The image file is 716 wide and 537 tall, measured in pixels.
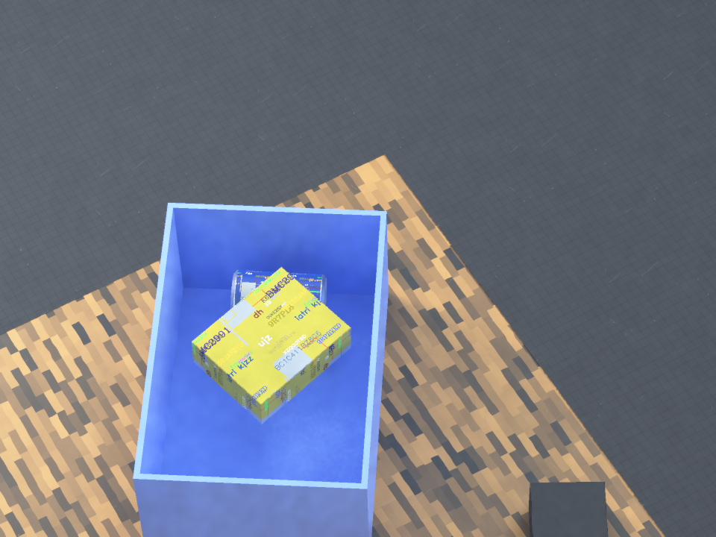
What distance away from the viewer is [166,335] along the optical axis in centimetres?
326.1

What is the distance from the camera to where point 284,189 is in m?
4.50

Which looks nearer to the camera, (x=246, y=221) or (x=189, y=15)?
(x=246, y=221)

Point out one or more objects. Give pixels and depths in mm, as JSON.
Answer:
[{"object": "box", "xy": [271, 344], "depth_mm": 3159}]

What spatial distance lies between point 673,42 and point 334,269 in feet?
4.83

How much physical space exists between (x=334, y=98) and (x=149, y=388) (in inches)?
61.15

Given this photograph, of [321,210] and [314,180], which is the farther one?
[314,180]

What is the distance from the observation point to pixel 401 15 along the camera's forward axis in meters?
4.71

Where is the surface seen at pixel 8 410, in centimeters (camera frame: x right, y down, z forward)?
(-41.9, 17.1, 331.7)

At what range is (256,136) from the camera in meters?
4.57

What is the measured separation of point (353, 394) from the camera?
331.7cm

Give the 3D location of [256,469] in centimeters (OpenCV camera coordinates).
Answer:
(-12.0, 23.7, 326.0)

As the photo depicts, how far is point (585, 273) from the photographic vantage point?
4.40 metres

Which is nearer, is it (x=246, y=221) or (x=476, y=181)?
(x=246, y=221)

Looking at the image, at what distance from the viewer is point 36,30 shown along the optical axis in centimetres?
470.8

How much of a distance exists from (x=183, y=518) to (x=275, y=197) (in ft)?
4.68

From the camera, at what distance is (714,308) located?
435.3cm

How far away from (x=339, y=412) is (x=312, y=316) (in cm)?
17.3
